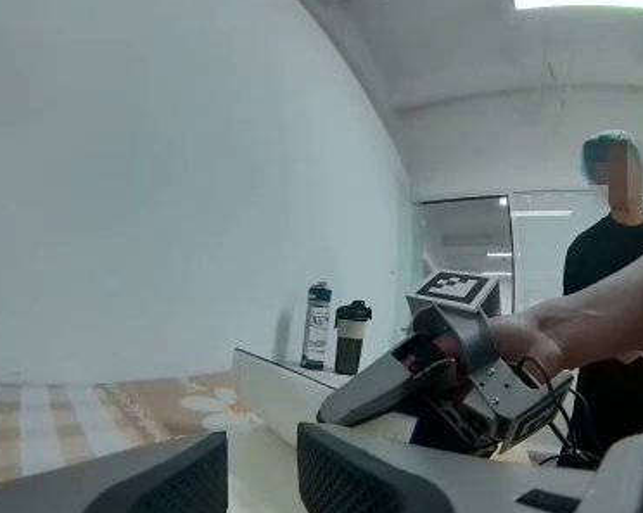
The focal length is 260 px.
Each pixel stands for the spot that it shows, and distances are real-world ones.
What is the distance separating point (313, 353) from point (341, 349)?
0.08 m

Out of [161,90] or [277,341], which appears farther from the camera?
[277,341]

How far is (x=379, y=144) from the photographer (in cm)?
168.2

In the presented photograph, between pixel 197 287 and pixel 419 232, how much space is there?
227.8 cm

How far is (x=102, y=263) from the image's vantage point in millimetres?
325

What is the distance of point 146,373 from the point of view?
364 millimetres

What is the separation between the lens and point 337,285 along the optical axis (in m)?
1.04

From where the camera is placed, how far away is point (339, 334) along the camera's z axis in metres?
0.70

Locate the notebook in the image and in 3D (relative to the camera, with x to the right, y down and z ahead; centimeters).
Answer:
(273,505), at (-2.9, 20.1, 15.2)

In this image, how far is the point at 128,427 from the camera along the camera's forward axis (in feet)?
0.66

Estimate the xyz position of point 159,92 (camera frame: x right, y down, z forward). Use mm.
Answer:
(-304, -348, 427)

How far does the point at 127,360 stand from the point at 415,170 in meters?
2.85

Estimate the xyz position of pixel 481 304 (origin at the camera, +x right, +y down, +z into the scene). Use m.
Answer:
(0.125, 0.034, 0.192)

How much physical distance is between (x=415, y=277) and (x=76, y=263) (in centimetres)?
230.6

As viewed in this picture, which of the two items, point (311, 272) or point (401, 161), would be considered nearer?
point (311, 272)

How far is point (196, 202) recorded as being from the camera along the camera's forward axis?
19.58 inches

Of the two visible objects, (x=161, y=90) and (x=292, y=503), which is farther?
(x=161, y=90)

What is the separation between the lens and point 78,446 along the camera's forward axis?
13.7 centimetres
